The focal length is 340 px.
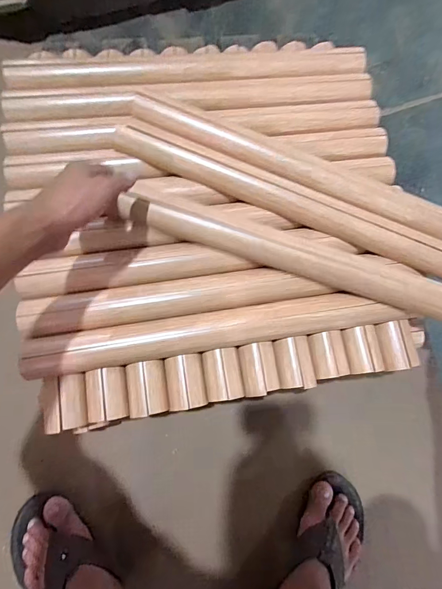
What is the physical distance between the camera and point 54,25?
2.762 ft

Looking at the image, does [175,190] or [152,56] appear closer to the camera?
[175,190]

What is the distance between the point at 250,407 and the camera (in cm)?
57.6

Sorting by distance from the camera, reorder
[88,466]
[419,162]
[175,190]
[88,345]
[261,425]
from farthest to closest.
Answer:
[419,162], [261,425], [88,466], [175,190], [88,345]

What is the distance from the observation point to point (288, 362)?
0.47 m

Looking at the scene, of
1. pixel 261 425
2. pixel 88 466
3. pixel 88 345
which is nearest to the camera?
pixel 88 345

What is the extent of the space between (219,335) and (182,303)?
6.5 cm

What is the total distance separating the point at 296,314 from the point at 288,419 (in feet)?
0.69

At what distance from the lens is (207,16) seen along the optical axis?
0.92 metres

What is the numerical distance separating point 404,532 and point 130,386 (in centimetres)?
50.1

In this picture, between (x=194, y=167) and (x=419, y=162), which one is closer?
(x=194, y=167)

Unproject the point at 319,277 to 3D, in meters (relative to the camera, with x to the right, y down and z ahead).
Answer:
(0.133, -0.022, 0.459)

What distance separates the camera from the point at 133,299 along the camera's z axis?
0.45m

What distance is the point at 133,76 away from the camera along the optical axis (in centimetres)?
50.5

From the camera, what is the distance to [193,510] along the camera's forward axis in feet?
1.75

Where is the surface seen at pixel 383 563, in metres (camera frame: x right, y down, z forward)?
(0.258, 0.427, 0.542)

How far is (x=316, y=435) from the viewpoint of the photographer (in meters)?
0.57

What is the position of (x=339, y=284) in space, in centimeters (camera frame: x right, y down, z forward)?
(16.0, -1.3, 46.1)

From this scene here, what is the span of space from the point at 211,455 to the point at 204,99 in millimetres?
552

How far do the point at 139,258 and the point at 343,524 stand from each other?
1.628 ft

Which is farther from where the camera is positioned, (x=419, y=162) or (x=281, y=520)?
(x=419, y=162)

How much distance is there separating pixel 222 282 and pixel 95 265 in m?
0.17

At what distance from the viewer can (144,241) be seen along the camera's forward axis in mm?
468
